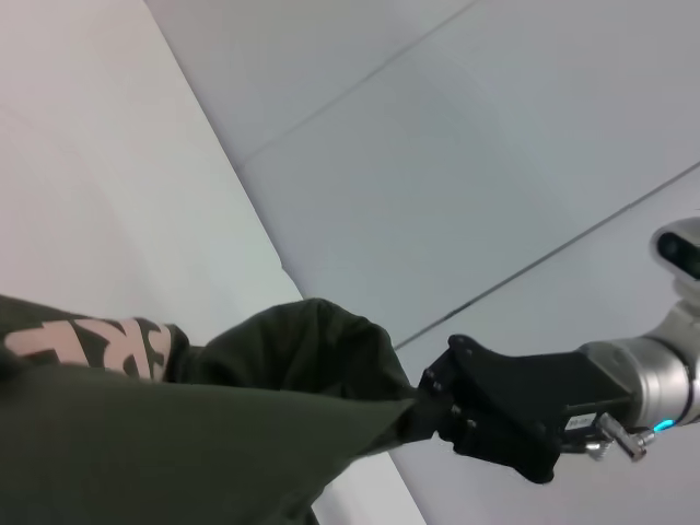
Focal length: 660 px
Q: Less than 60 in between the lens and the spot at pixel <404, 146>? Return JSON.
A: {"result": true}
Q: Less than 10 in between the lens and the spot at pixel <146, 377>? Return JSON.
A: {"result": false}
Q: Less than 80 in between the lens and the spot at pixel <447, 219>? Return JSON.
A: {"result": true}
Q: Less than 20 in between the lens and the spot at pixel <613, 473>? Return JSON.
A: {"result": false}
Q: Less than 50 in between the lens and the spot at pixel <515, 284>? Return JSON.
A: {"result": true}
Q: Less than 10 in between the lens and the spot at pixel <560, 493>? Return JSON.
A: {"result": false}
